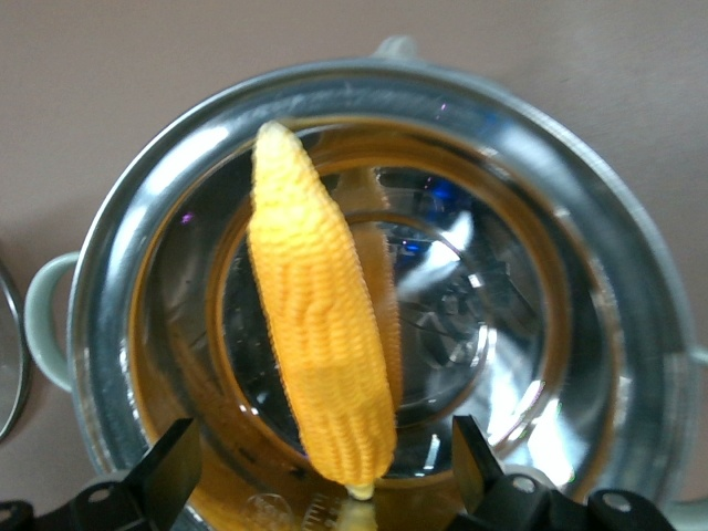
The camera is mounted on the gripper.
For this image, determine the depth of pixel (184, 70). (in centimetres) Roughly 28.6 centimetres.
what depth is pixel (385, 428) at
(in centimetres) Maybe 18.7 centimetres.
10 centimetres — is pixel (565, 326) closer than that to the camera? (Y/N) N
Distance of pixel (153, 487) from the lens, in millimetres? 115 millimetres or so.
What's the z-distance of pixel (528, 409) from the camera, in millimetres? Depth: 221 millimetres.
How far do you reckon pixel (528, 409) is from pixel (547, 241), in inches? Straight line: 3.5 inches.
